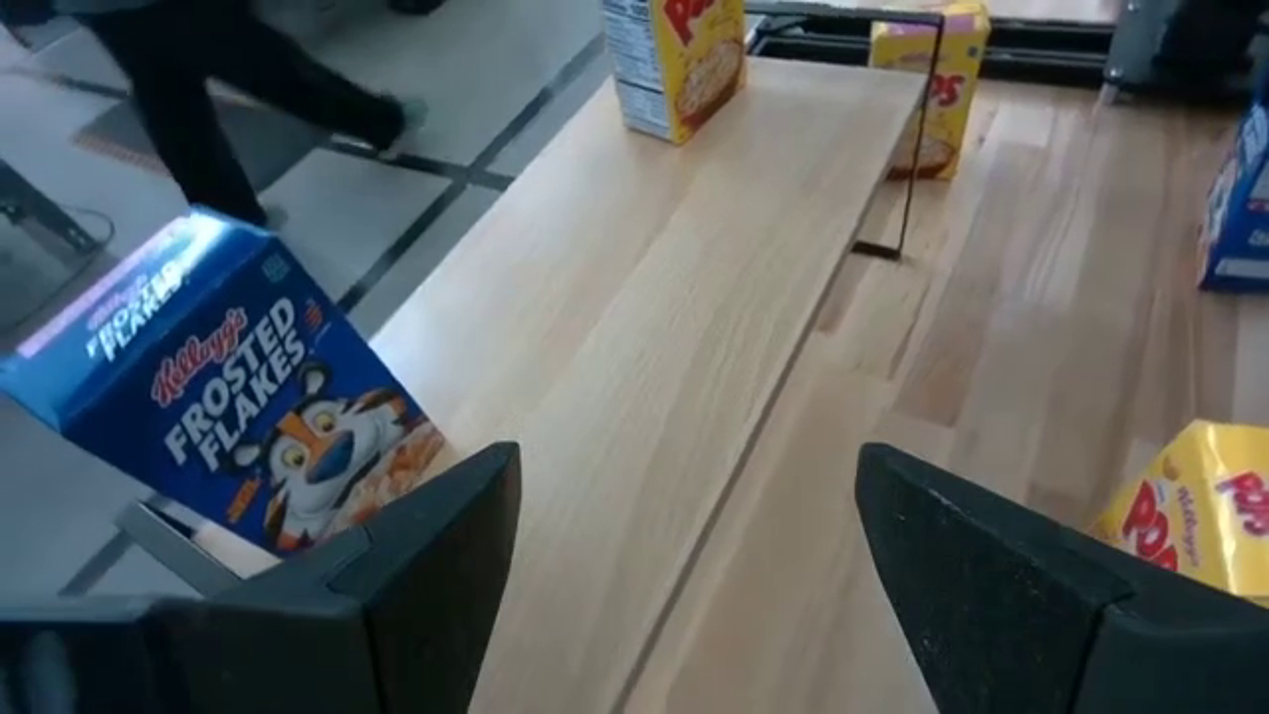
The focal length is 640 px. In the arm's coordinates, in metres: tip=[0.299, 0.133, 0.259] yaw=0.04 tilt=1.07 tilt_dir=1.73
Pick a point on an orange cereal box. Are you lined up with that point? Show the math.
Orange cereal box: at (1186, 518)
Going straight down, the gripper lands: below the image
Error right in the image ≈ 0.165 m
Error up in the image ≈ 0.054 m
Image right, in the arm's axes = (cos(yaw), sin(yaw)) = (cos(0.04), sin(0.04)) = (0.999, 0.040)
Image up, in the arm's axes = (-sin(yaw), cos(yaw)) = (-0.040, 0.999)
Move = error right × image right + error up × image up = 0.165 × (0.999, 0.040) + 0.054 × (-0.040, 0.999) = (0.163, 0.061) m
Goal = tip + move = (0.299, 0.133) + (0.163, 0.061) = (0.462, 0.194) m
Length of the move = √(0.163² + 0.061²) = 0.174 m
Lined up (within 0.02 m)? 0.174 ≥ 0.02, so no
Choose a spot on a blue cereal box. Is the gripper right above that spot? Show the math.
Blue cereal box: at (201, 373)
Going straight down, the gripper lands: below the image
Error right in the image ≈ -0.139 m
Error up in the image ≈ 0.056 m
Image right, in the arm's axes = (cos(yaw), sin(yaw)) = (cos(0.04), sin(0.04)) = (0.999, 0.040)
Image up, in the arm's axes = (-sin(yaw), cos(yaw)) = (-0.040, 0.999)
Move = error right × image right + error up × image up = -0.139 × (0.999, 0.040) + 0.056 × (-0.040, 0.999) = (-0.141, 0.050) m
Goal = tip + move = (0.299, 0.133) + (-0.141, 0.050) = (0.158, 0.183) m
Length of the move = √((-0.141)² + 0.050²) = 0.150 m
Lined up (within 0.02 m)? 0.150 ≥ 0.02, so no
